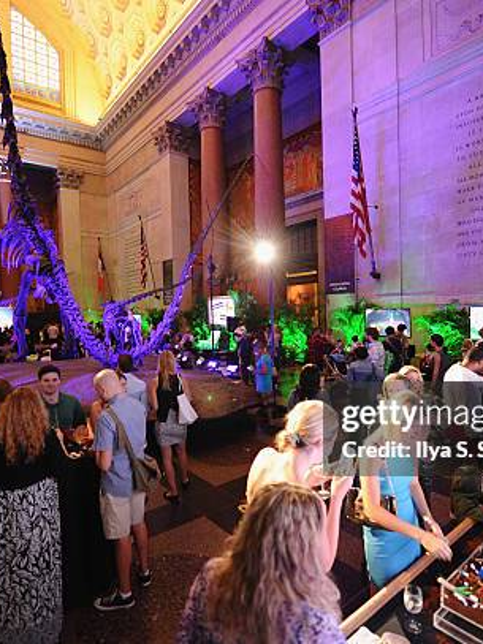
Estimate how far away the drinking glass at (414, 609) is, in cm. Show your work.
Endpoints: (413, 583), (413, 634)
Physical size ≈ 24.9 cm
Size in the image = 634 - 583 = 51 px
Focal length ≈ 400 px
Distance from the camera = focal length · physical size / size in the image = 400 · 24.9 / 51 = 195.3 cm
